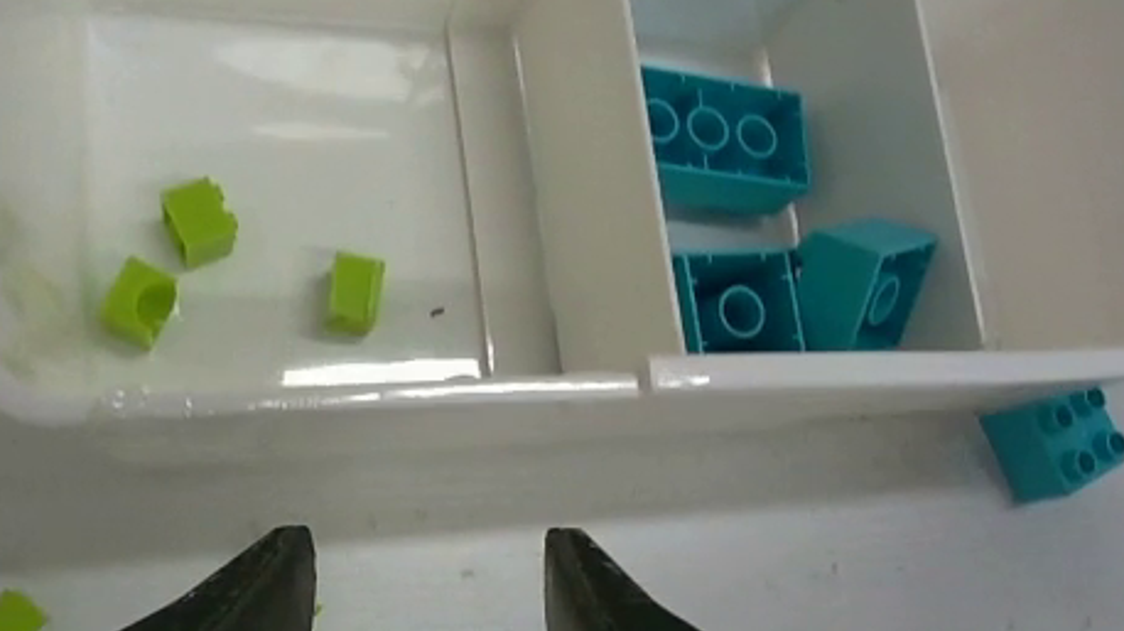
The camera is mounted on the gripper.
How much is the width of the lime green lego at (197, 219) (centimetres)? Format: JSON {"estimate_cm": 1.4}
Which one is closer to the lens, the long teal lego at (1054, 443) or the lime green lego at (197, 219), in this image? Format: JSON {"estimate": "lime green lego"}
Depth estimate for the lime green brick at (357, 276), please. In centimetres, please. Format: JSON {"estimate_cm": 24.6}
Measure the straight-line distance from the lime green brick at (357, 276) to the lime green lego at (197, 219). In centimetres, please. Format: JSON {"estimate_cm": 4.1}
